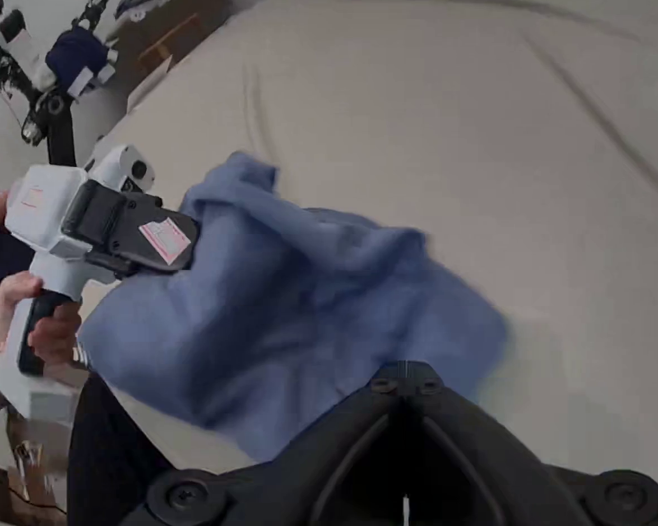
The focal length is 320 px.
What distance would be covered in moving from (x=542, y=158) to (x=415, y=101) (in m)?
0.160

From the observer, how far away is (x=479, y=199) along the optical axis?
22.7 cm

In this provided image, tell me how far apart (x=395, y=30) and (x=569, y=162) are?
0.394 m

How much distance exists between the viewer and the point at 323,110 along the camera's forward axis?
0.374 meters

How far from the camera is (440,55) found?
0.347m

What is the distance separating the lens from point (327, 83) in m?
0.410

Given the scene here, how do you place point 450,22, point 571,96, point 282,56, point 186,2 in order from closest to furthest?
1. point 571,96
2. point 450,22
3. point 282,56
4. point 186,2

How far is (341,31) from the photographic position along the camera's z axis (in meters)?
0.510

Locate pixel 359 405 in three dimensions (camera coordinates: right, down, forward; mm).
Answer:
(7, 41, 86)

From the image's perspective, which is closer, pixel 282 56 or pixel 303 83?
pixel 303 83

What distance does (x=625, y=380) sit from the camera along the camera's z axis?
12.6 centimetres

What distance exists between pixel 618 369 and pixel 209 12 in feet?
6.224

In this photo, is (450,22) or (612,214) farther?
(450,22)

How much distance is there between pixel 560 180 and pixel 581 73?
0.186 m

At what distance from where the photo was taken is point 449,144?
0.871ft

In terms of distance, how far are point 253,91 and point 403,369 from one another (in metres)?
0.542

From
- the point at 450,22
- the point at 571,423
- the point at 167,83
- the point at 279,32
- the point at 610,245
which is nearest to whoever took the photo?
the point at 571,423

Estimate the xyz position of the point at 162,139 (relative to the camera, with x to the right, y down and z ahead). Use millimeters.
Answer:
(-356, -238, 580)

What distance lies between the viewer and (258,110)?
0.448m

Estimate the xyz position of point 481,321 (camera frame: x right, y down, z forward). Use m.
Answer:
(0.090, 0.037, 0.174)

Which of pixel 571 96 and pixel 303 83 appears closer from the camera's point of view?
pixel 571 96

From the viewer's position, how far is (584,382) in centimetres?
14.0

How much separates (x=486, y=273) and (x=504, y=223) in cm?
4.4
